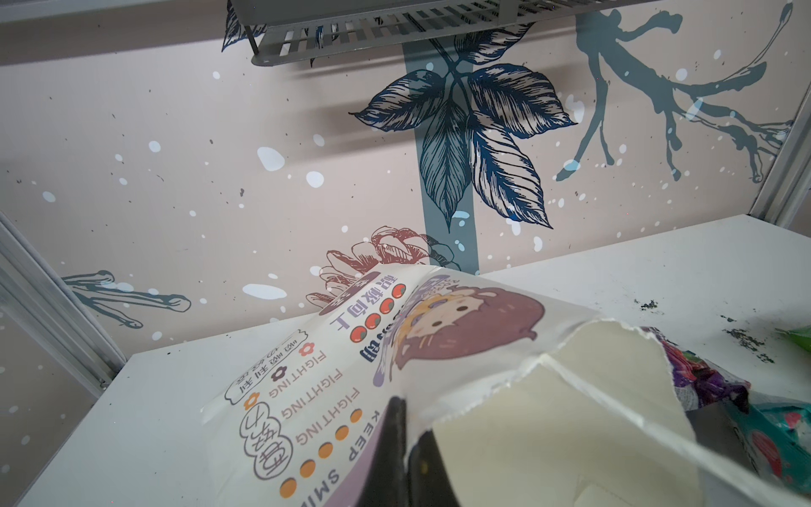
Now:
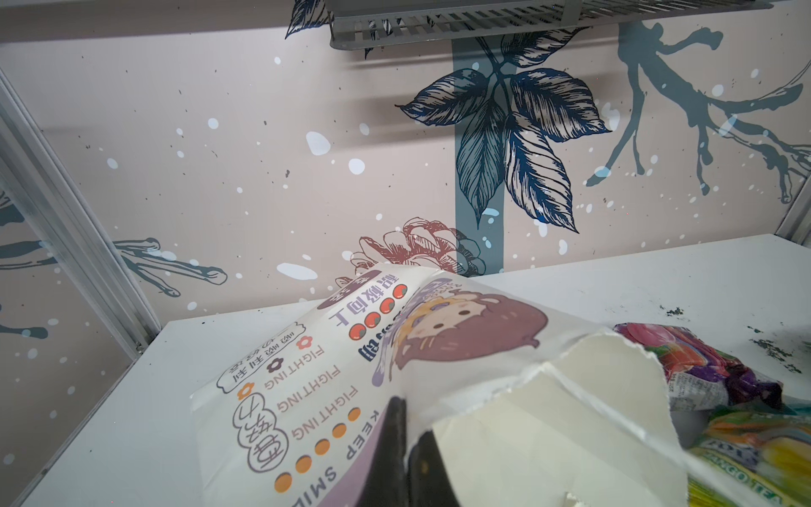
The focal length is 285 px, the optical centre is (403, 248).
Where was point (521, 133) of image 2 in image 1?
[484, 132]
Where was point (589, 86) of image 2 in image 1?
[549, 79]
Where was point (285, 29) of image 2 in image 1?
[221, 41]
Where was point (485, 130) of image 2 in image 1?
[447, 132]
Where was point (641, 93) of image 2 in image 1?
[604, 82]
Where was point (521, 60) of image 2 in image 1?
[477, 57]
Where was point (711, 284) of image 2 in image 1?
[686, 272]
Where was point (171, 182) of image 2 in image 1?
[117, 211]
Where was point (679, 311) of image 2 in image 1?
[654, 304]
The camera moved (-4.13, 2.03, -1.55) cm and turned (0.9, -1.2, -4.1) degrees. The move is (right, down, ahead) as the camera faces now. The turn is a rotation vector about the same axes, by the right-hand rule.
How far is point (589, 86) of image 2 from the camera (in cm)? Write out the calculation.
Match in image 1: (549, 79)
Lens distortion: small, but non-square pixels can throw off triangulation
Estimated depth ≈ 41.6 cm
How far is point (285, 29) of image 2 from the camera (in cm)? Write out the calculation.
Match in image 1: (221, 41)
Lens distortion: small, but non-square pixels can throw off triangulation
Estimated depth ≈ 34.6 cm
